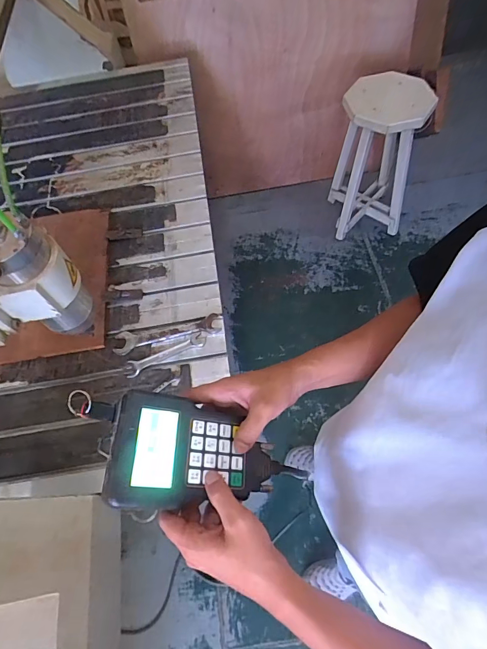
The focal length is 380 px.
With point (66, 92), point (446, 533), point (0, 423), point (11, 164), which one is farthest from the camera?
point (66, 92)

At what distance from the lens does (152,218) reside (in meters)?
1.093

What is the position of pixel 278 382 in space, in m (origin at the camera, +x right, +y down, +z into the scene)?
(0.040, 0.064, 0.428)

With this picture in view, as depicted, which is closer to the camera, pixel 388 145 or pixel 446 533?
pixel 446 533

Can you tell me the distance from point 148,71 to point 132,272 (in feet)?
3.005

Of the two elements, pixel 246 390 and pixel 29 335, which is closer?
pixel 246 390

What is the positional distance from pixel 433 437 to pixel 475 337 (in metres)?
0.087

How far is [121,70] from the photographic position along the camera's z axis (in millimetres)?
1454

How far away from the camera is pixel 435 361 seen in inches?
12.43

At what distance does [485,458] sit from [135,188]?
112.8 cm

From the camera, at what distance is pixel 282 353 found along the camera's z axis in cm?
168.2

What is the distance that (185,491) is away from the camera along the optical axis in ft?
1.216

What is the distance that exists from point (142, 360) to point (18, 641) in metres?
0.509

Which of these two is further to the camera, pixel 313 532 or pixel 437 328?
pixel 313 532

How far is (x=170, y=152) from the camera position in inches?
47.99

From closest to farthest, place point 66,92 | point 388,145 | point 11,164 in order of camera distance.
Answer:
point 11,164
point 66,92
point 388,145

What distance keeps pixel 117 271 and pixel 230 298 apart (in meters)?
0.847

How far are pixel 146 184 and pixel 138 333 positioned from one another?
50.0 centimetres

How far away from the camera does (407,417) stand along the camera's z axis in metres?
0.340

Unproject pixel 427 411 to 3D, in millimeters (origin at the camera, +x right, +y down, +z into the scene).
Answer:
(153, 73, 318)

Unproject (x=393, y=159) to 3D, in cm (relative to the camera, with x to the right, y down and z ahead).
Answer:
(73.9, -81.4, 188.1)

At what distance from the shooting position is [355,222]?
1.901m

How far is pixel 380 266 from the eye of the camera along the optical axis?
184.3 centimetres
